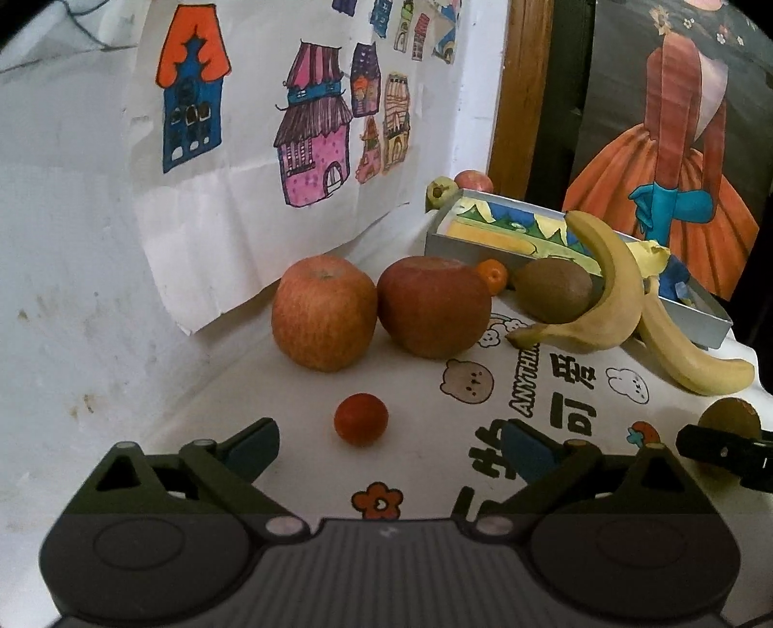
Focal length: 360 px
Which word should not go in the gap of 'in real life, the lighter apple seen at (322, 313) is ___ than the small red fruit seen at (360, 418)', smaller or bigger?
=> smaller
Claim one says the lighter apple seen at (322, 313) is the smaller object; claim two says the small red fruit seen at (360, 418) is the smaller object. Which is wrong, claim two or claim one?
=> claim one
